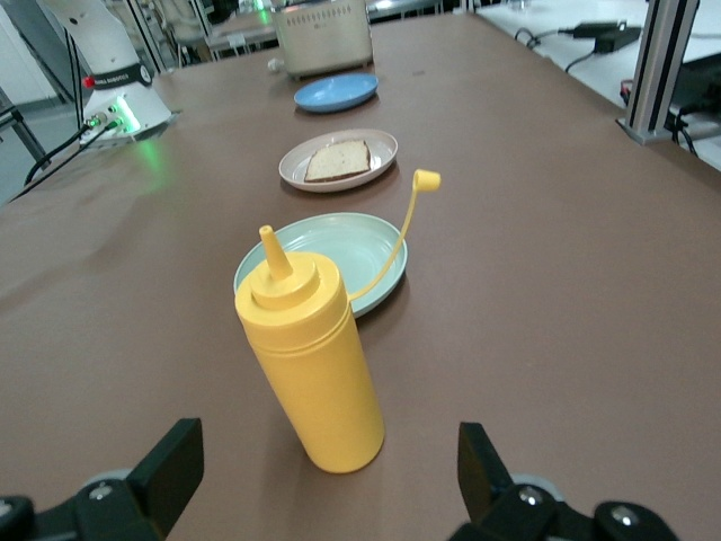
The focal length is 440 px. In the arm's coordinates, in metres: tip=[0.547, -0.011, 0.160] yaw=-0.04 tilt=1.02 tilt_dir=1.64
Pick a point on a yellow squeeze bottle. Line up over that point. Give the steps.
Yellow squeeze bottle: at (294, 310)
Where the gripper would land: below the image
Gap right in the image ~ -0.024 m
Gap up in the image ~ 0.071 m
Image right, in the arm's axes = (cos(yaw), sin(yaw)) = (cos(-0.04), sin(-0.04)) = (0.999, -0.040)
Image up, in the arm's axes = (-sin(yaw), cos(yaw)) = (0.040, 0.999)
Move = gap right * image right + gap up * image up = -0.024 * (0.999, -0.040) + 0.071 * (0.040, 0.999) = (-0.021, 0.072) m
New position = tip + move = (0.547, -0.011) + (-0.021, 0.072) = (0.526, 0.061) m
Length of the move = sqrt((-0.021)**2 + 0.072**2) = 0.075 m
Lined up before moving (within 0.02 m)? 0.075 >= 0.02, so no
